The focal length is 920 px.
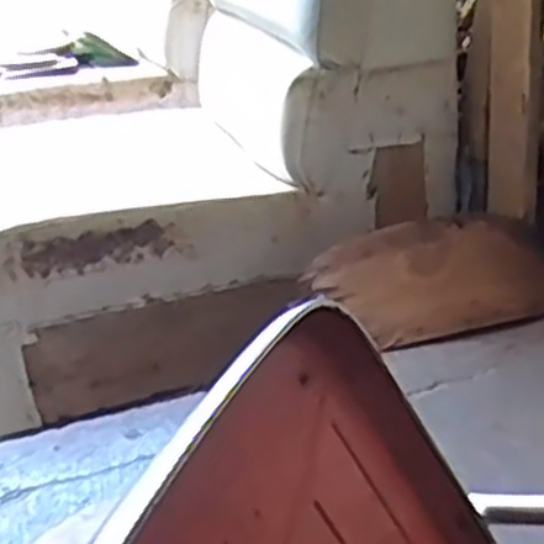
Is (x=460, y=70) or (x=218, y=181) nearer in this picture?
(x=460, y=70)

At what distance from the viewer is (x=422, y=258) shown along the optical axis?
119.5 cm

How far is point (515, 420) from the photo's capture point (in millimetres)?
1018

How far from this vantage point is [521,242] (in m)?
1.227

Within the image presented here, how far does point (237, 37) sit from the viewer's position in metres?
1.551

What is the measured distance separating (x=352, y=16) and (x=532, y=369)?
0.508m

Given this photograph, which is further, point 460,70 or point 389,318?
point 460,70

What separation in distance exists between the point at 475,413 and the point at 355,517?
46.4 centimetres

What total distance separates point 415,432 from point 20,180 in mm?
1287

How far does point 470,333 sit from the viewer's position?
45.51 inches

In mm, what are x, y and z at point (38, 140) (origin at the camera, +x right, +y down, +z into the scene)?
(-454, -258, 1812)

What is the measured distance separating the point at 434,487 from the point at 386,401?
76 mm

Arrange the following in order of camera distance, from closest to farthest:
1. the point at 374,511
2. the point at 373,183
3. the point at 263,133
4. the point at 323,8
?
the point at 374,511 < the point at 323,8 < the point at 373,183 < the point at 263,133

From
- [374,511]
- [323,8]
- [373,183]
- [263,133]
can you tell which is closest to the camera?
[374,511]

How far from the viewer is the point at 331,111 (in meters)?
1.247

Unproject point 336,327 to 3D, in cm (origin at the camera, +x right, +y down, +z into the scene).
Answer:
(4.4, 3.8, 62.5)

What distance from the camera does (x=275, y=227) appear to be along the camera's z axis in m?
1.273

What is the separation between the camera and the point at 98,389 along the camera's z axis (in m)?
1.293

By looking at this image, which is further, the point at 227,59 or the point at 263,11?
the point at 227,59

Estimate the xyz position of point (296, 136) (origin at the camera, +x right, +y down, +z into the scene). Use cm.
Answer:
(3.4, -18.7, 125.6)

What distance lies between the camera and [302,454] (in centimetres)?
58.0

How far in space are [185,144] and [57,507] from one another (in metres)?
0.783

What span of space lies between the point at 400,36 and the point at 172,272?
1.463 ft
